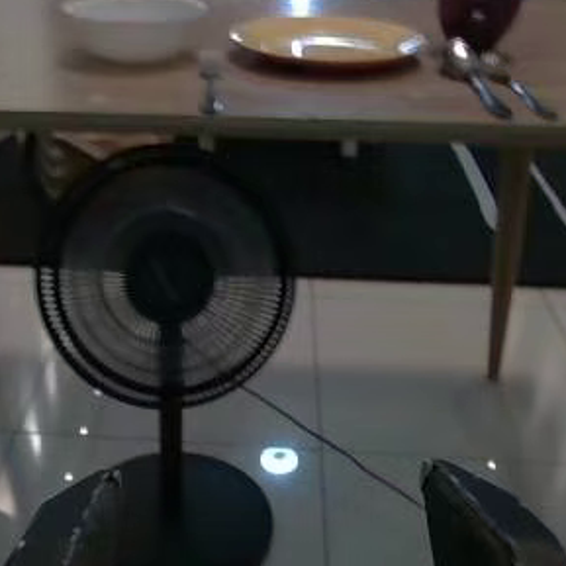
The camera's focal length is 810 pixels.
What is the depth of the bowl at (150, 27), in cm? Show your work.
Physical span ≈ 12.4 cm
Endpoints: (73, 27), (196, 27)
Span in pixels = 196 - 73 = 123 px
Distance = focal length × physical span / span in pixels = 810 × 12.4 / 123 = 81.7 cm
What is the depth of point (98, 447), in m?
1.43
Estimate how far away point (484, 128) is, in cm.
70.5
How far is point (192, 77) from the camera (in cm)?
77.1
